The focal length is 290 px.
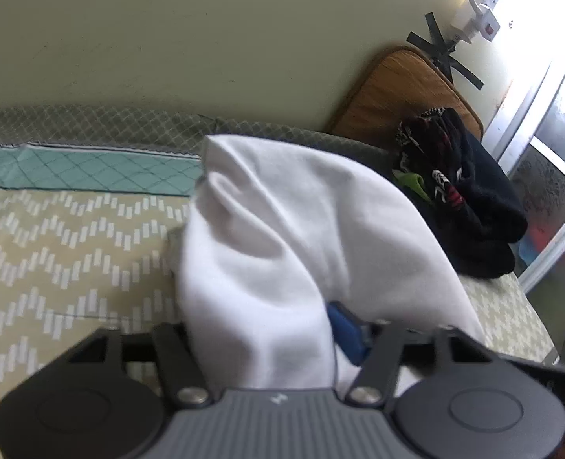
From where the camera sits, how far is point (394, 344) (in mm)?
84

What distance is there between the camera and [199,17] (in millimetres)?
273

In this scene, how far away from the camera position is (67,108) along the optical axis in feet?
0.843

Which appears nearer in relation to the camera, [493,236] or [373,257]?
[373,257]

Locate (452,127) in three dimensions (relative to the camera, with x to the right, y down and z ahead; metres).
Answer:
(0.234, -0.143, 0.337)

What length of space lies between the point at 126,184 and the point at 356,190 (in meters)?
0.192

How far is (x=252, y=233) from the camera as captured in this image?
0.125 m

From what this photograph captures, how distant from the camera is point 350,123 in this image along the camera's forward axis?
41.4 cm

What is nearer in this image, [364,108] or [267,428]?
[267,428]

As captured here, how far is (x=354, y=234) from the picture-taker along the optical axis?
144 millimetres

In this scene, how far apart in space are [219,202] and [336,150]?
314 mm

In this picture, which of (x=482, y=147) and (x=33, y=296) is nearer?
(x=33, y=296)

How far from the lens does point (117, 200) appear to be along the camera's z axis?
8.19 inches

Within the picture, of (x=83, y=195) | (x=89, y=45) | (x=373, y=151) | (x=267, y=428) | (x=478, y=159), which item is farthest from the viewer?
(x=373, y=151)

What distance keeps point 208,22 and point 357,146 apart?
27.3 cm

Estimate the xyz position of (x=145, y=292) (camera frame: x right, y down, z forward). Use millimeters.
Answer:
(-83, 38, 161)

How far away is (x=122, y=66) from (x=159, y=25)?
0.068m

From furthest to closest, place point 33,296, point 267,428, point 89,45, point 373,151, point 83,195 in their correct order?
1. point 373,151
2. point 89,45
3. point 83,195
4. point 33,296
5. point 267,428

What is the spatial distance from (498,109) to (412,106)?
293 millimetres

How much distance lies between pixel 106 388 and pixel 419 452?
0.241 ft

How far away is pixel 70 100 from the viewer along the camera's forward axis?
27.5 cm

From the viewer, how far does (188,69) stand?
1.032ft

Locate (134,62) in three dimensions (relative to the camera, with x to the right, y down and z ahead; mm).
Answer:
(-180, -209, 284)
